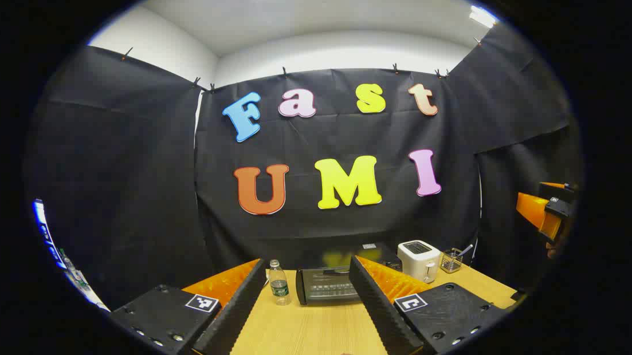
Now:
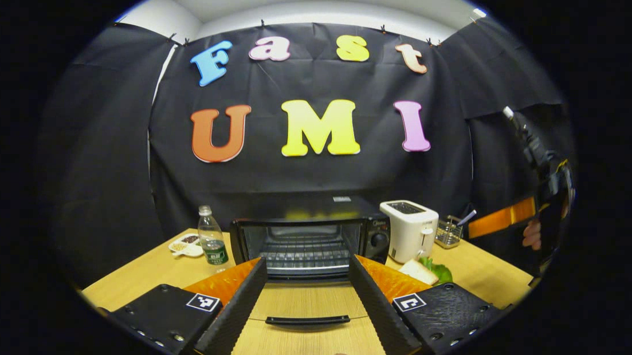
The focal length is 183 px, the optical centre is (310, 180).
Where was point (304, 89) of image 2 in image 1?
[332, 147]
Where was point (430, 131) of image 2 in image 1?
[440, 173]
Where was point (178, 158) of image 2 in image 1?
[226, 209]
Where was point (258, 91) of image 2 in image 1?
[292, 149]
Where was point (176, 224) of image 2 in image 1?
[227, 264]
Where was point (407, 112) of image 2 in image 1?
[420, 160]
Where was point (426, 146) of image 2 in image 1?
[437, 189]
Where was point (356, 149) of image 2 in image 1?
[379, 199]
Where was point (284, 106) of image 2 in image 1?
[317, 165]
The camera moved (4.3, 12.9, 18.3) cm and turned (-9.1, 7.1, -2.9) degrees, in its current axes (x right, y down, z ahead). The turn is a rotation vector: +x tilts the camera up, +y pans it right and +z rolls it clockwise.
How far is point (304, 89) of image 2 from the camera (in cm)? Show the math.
Same point in image 1: (332, 147)
Lens distortion: too large to triangulate
Depth ≈ 76.5 cm
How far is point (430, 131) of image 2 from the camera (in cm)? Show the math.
Same point in image 1: (440, 173)
Lens distortion: too large to triangulate
Depth ≈ 73.5 cm
